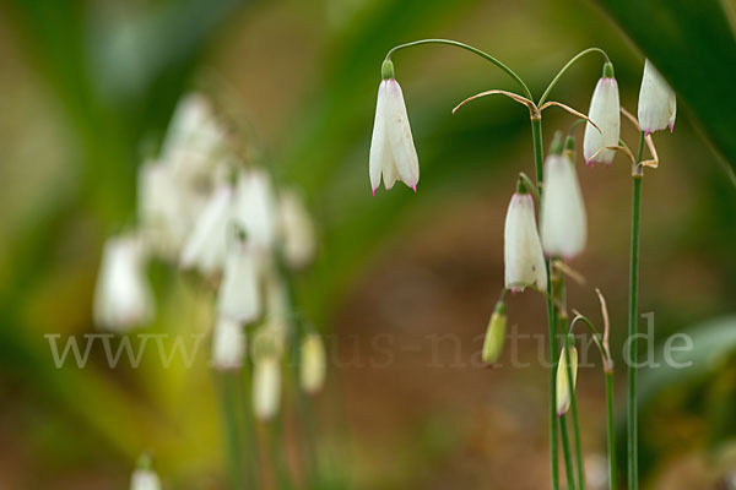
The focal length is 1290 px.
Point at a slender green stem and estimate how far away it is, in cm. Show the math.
Position in the image: (469, 49)
Opposite edges: (391, 48), (528, 87)
Span in pixels = sqrt((528 - 391)**2 + (87 - 48)**2) = 142 px
Real span ~ 2.1 cm
Depth = focal length * real span / span in pixels = 1290 * 2.1 / 142 = 19.1 cm
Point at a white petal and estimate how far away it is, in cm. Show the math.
Position in the image: (379, 140)
Opposite edges: (374, 192), (384, 80)
Span in pixels = sqrt((384 - 374)**2 + (192 - 80)**2) = 112 px
Real span ~ 1.8 cm
Depth = focal length * real span / span in pixels = 1290 * 1.8 / 112 = 20.7 cm
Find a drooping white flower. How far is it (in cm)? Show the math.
Position in the image: (391, 139)
Opposite edges: (387, 61), (393, 185)
Span in pixels = sqrt((393 - 387)**2 + (185 - 61)**2) = 124 px
Real span ~ 1.9 cm
Depth = focal length * real span / span in pixels = 1290 * 1.9 / 124 = 19.8 cm
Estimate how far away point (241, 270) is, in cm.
24.4
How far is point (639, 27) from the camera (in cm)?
18.9
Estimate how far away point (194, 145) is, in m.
0.302
